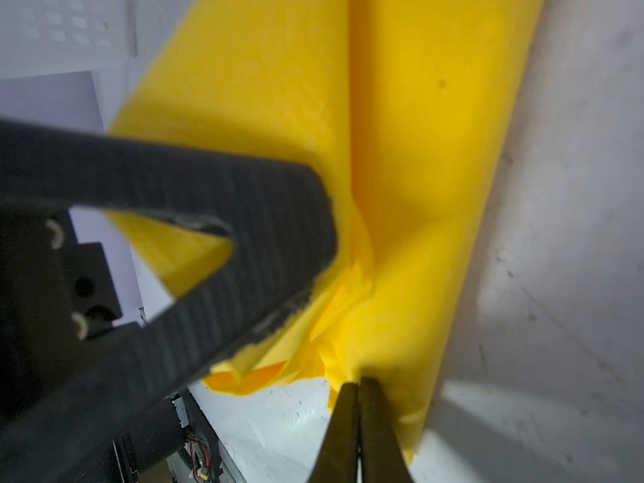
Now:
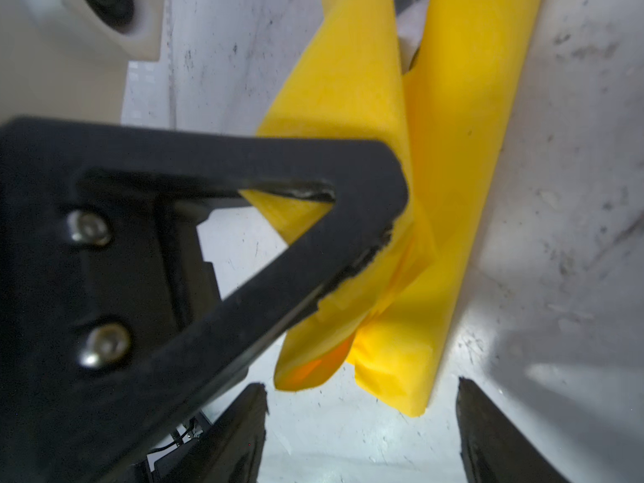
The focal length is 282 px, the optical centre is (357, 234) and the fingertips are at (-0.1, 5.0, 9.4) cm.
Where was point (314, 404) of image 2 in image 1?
[292, 411]
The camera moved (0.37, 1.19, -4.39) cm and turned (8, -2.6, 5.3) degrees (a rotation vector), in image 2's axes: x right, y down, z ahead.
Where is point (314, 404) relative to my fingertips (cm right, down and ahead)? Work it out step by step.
Match in image 1: (292, 411)
Lens distortion: small
Without the rotation = (292, 411) rotated by (-8, 2.6, -5.3) degrees = (319, 475)
Disparity in y = 475 - 404 = 71 px
Pixels from centre = 475 - 234 = 241 px
Depth = (focal length * move down - pixels from centre * move ahead) / disparity = (282 * 1.19 - 241 * (-4.39)) / 71 = (335.58 - (-1057.99)) / 71 = 1393.57 / 71 = 19.6 cm
Right of the camera ≈ -3.0 cm
Down from the camera ≈ 11.1 cm
Offset = (right, down, depth) - fingertips = (-3.0, 11.1, 19.6) - (-0.1, 5.0, 9.4) = (-2.9, 6.1, 10.2) cm
Between the fingers? no
